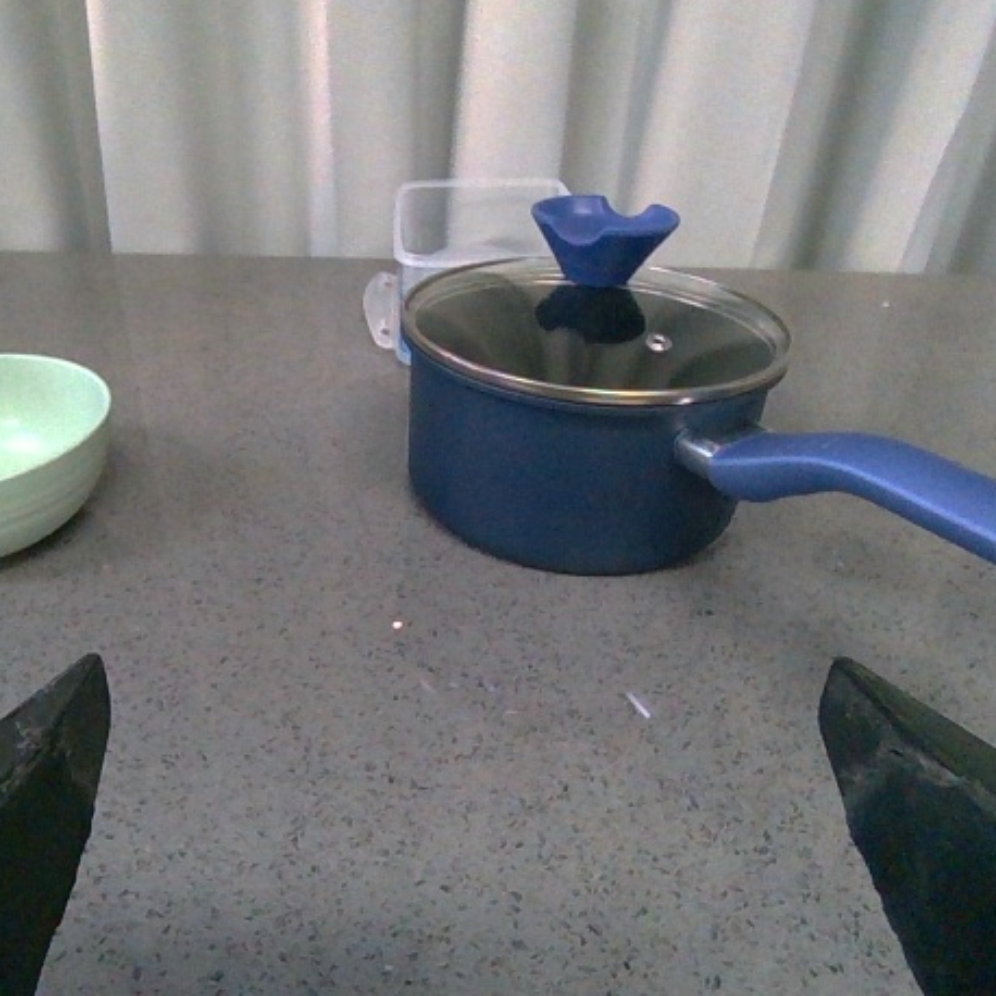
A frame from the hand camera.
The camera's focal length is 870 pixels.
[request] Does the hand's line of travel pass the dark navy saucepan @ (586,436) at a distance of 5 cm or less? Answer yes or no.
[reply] No.
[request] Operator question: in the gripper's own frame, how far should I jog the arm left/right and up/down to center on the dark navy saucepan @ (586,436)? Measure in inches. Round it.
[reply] 3 in to the right, 3 in down.
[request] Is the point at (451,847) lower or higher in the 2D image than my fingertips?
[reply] Lower.
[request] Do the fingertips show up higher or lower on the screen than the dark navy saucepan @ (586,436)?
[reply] Lower.
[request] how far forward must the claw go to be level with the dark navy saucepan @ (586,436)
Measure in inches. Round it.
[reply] 9 in.
